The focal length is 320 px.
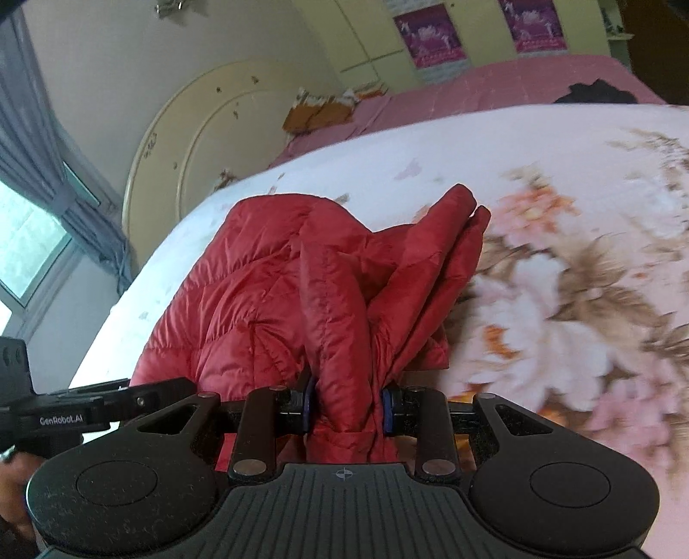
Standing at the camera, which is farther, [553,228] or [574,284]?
[553,228]

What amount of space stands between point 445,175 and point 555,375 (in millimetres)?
286

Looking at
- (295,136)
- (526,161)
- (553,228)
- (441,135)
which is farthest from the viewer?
(295,136)

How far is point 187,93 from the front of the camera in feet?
3.592

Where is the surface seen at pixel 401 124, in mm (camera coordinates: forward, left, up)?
(1330, -243, 811)

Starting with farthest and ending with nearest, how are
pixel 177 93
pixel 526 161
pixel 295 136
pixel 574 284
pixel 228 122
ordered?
pixel 295 136, pixel 228 122, pixel 177 93, pixel 526 161, pixel 574 284

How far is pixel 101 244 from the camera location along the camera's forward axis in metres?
0.867

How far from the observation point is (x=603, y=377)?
0.542 feet

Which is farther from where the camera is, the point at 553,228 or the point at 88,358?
the point at 88,358

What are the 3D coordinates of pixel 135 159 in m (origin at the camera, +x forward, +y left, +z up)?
(0.958, 0.811, 0.537)

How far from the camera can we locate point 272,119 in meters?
1.546

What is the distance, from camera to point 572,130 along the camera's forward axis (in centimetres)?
32.7

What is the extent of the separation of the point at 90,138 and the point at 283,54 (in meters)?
1.371

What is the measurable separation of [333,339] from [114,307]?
30.48 inches

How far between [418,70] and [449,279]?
8.099 ft

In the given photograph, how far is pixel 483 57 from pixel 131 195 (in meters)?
2.273

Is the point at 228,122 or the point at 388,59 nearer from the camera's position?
the point at 228,122

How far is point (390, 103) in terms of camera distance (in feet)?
5.236

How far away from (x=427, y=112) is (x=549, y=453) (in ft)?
5.119

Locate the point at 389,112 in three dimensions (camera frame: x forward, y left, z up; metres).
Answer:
(1.498, -0.214, 0.986)

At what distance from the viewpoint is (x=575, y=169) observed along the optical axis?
0.285 m

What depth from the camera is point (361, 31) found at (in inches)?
69.34

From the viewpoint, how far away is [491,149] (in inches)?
14.69
